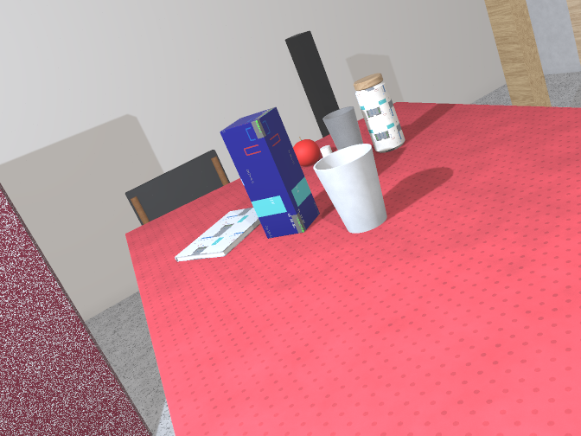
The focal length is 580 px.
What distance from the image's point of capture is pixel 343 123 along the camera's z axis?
1124mm

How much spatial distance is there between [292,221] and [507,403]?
1.797 ft

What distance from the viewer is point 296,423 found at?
0.523 meters

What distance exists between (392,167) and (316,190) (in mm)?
153

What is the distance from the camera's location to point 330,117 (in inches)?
46.28

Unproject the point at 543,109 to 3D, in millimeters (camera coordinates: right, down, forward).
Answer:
(461, -198, 1039)

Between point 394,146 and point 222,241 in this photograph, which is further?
point 394,146

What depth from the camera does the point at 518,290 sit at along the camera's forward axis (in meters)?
0.572

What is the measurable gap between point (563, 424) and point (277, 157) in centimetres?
60.3

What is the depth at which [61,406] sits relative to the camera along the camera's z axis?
6.870 ft

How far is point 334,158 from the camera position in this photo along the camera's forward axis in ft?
2.911

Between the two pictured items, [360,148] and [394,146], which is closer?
[360,148]

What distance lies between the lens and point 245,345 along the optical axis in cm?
68.7

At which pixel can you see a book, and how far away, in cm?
(221, 235), 106.8 cm

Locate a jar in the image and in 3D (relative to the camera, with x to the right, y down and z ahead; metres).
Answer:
(379,112), at (0.176, -0.209, 1.140)

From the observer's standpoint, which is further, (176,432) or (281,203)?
(281,203)

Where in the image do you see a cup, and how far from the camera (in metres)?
(354,187), 0.819 metres

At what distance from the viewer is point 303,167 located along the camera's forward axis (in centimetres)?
132.6

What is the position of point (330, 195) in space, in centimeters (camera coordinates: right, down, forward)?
(5.9, -3.4, 84.6)

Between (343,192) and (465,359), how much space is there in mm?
364
